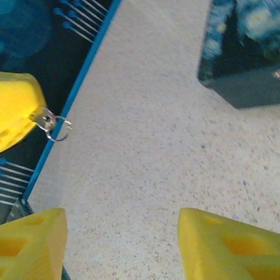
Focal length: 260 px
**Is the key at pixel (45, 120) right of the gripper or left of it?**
That's left.

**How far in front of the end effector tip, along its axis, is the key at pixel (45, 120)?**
Looks like 65 millimeters.

